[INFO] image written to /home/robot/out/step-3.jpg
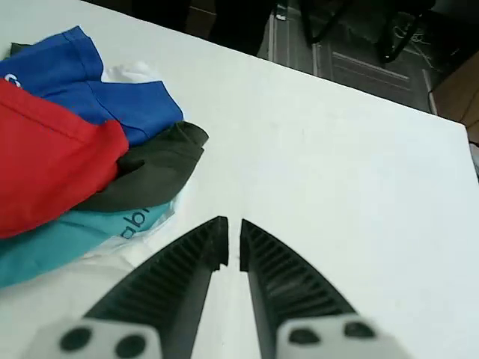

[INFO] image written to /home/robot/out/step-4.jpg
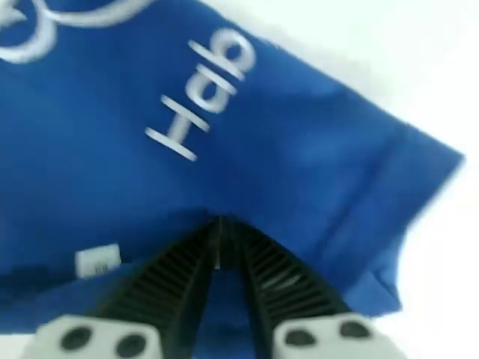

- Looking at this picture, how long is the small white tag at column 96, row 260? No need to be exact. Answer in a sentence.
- The estimate for the length of the small white tag at column 96, row 260 is 2 centimeters.
